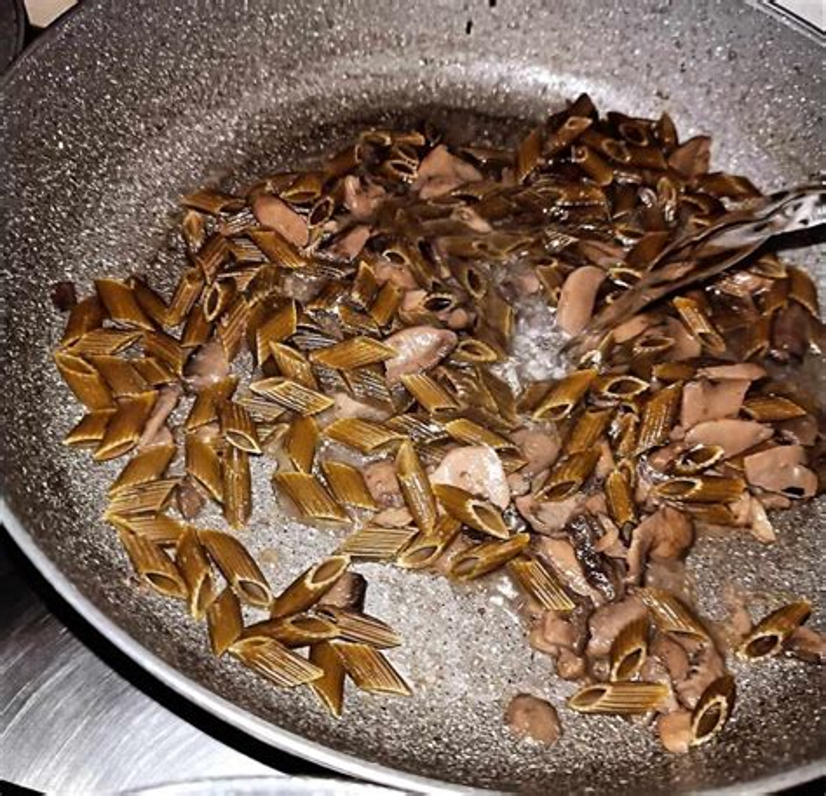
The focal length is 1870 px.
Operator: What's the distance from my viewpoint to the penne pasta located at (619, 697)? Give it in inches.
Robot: About 28.3 inches
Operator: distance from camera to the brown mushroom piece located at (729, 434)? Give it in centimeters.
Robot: About 78.2 centimeters
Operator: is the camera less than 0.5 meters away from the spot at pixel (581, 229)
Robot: Nope
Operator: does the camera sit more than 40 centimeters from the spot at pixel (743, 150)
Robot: Yep
